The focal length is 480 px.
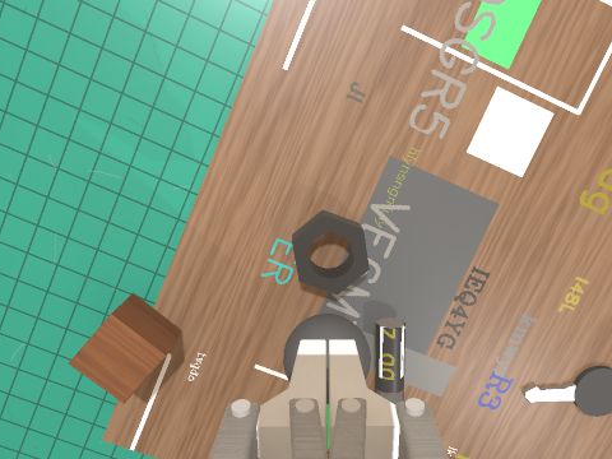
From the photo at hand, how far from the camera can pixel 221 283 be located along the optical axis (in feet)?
0.768

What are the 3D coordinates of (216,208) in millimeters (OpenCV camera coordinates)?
(-42, -10, 227)

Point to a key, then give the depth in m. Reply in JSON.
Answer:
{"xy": [587, 392], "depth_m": 0.245}

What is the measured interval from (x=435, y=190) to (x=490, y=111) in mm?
44

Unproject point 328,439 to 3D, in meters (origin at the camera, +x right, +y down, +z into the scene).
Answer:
(0.012, 0.109, 0.251)

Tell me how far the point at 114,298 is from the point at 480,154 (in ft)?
0.612

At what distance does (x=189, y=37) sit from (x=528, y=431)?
258 millimetres

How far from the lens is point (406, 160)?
225 millimetres

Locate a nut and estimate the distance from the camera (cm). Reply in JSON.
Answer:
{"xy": [341, 272], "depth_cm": 22.2}

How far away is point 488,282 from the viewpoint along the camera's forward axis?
237 millimetres

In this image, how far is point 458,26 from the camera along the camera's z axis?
0.701ft

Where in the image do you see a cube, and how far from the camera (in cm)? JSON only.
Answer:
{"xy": [126, 348], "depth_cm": 20.8}

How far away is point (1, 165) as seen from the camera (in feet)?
0.733

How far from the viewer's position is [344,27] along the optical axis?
0.213 m

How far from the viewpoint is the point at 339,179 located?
226mm

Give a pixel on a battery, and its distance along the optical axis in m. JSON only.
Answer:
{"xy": [390, 358], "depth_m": 0.228}

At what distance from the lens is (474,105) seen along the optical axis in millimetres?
220

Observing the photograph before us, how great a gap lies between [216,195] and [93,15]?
0.301 ft
